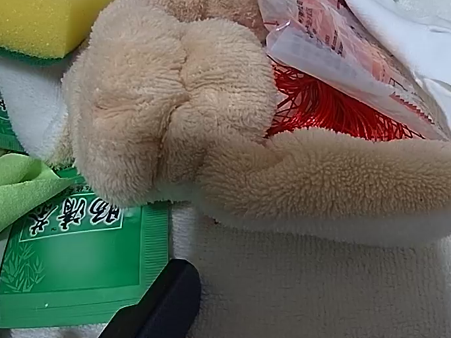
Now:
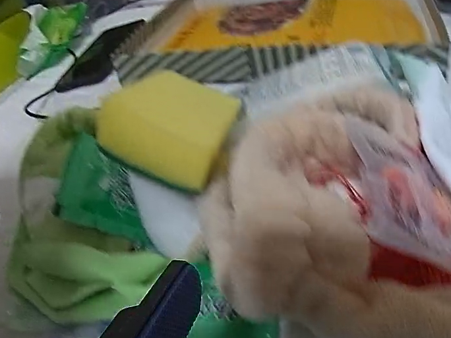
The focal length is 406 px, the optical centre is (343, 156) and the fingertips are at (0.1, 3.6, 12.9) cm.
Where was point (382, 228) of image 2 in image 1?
[288, 44]
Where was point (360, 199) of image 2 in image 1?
[257, 22]
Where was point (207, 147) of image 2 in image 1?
out of view
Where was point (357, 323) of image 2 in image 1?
[261, 187]
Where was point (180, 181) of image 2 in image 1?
[38, 48]
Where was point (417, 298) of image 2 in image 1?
[348, 141]
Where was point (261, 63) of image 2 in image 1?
out of view
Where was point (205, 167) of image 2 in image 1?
[66, 25]
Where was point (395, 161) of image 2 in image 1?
out of view
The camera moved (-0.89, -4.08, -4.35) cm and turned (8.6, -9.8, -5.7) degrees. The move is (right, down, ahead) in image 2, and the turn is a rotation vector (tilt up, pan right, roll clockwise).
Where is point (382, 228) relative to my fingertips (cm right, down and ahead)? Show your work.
Same point in image 1: (288, 44)
Lens distortion: small
Corrected for the turn = (288, 44) rotated by (-8.6, 9.8, 5.7) degrees = (366, 107)
Shift in y = 107 − 228 = -121 px
Pixels from centre = 107 − 156 = -49 px
Depth = (focal length × move down − pixels from centre × move ahead) ÷ shift = (406 × (-4.08) − (-49) × (-4.35)) ÷ (-121) = (-1656.48 − 213.15) ÷ (-121) = -1869.63 ÷ (-121) = 15.5 cm
Right of the camera = (x − centre x) × depth ÷ focal length = (382 − 343) × 15.5 ÷ 406 = 1.5 cm
Down from the camera = (y − centre y) × depth ÷ focal length = (228 − 156) × 15.5 ÷ 406 = 2.7 cm
From the fingertips = (right, down, depth) − fingertips = (1.5, 2.7, 15.5) − (0.1, 3.6, 12.9) = (1.4, -0.9, 2.6) cm
Between the fingers? no
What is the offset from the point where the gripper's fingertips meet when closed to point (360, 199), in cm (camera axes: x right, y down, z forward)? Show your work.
Same point in image 1: (257, 22)
Lens distortion: small
Corrected for the turn = (257, 22) rotated by (-8.6, 9.8, 5.7) degrees = (339, 85)
Shift in y = 85 − 199 = -114 px
Pixels from centre = 85 − 156 = -71 px
Depth = (focal length × move down − pixels from centre × move ahead) ÷ shift = (406 × (-4.08) − (-71) × (-4.35)) ÷ (-114) = (-1656.48 − 308.85) ÷ (-114) = -1965.33 ÷ (-114) = 17.2 cm
Right of the camera = (x − centre x) × depth ÷ focal length = (360 − 343) × 17.2 ÷ 406 = 0.7 cm
Down from the camera = (y − centre y) × depth ÷ focal length = (199 − 156) × 17.2 ÷ 406 = 1.8 cm
From the fingertips = (right, down, depth) − fingertips = (0.7, 1.8, 17.2) − (0.1, 3.6, 12.9) = (0.6, -1.8, 4.3) cm
Between the fingers? no
